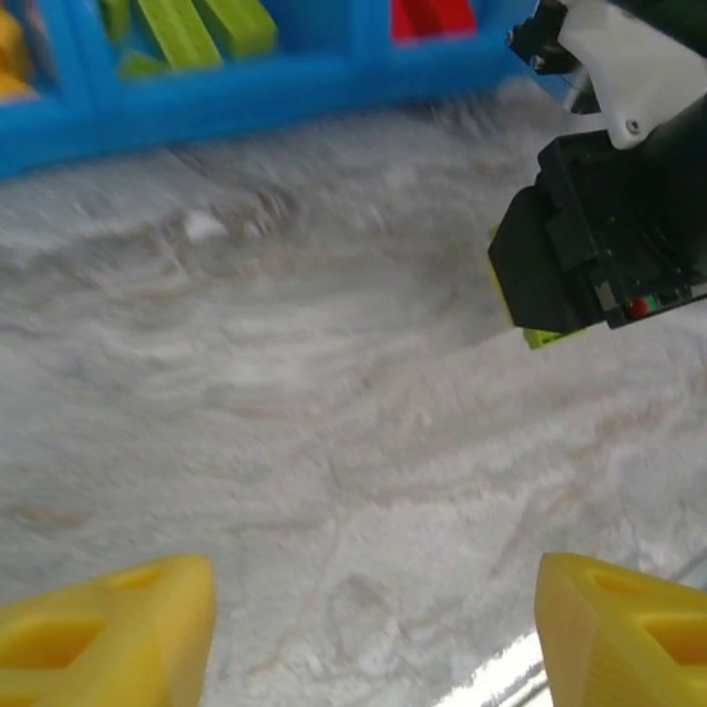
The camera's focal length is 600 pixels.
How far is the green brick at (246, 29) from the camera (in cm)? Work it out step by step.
Actual size ~ 4.2 cm
Edges: (209, 29), (275, 29)
Size in pixels = 275 - 209 = 66 px
Distance = focal length * actual size / size in pixels = 600 * 4.2 / 66 = 38.2 cm
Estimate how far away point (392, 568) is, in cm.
28.5
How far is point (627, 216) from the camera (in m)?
0.201
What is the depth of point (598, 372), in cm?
36.3
